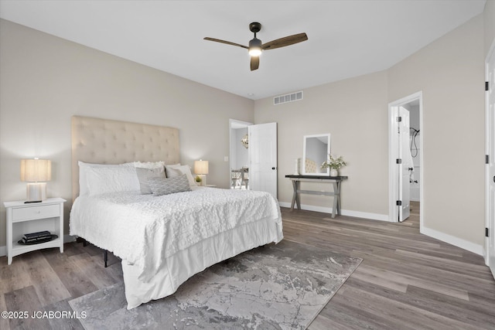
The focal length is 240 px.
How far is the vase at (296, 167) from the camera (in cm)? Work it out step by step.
Endpoints: (297, 157), (296, 175)
Actual size ≈ 38.9 cm
Size in the image = √((297 - 296)² + (175 - 157)²) = 18 px
Distance = focal length × actual size / size in the image = 240 × 38.9 / 18 = 518.7 cm
